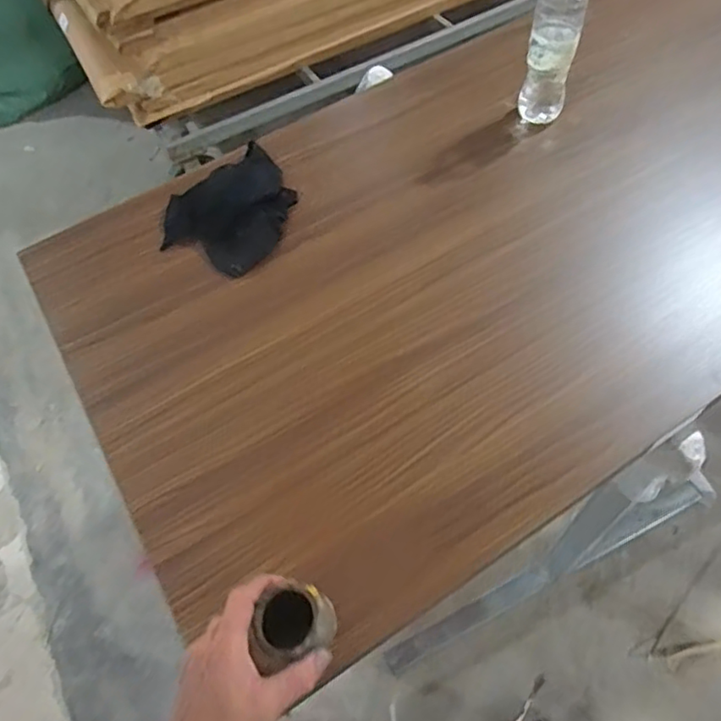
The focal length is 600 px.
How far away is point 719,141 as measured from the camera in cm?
85.5

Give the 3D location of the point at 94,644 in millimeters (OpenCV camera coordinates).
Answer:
(-614, 655, 1376)

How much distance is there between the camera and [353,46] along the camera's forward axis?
6.499ft

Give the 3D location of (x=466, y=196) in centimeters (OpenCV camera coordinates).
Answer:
(14.9, -22.9, 83.6)

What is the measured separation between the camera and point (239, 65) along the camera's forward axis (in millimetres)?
1810

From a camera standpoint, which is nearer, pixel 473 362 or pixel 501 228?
pixel 473 362

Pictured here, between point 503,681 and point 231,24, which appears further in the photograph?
point 231,24

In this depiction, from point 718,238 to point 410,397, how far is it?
456mm

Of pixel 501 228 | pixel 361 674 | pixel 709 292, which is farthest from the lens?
pixel 361 674

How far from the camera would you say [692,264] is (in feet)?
2.450

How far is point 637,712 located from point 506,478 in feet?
3.152

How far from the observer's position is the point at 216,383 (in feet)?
2.310

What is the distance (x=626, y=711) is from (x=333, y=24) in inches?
78.89

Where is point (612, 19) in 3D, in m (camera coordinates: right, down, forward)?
(0.423, -0.573, 1.002)

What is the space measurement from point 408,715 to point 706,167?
45.12 inches

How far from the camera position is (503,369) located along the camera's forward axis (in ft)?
2.223

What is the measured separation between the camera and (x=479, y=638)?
129.7 cm

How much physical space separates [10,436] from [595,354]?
1.613 metres

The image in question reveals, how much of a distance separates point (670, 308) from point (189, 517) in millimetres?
599

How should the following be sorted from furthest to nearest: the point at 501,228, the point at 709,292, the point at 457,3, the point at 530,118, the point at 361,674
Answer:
the point at 457,3
the point at 361,674
the point at 530,118
the point at 501,228
the point at 709,292

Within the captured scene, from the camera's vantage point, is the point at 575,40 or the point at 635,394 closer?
the point at 635,394

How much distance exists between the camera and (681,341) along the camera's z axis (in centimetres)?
68.5

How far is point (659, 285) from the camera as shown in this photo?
28.91 inches
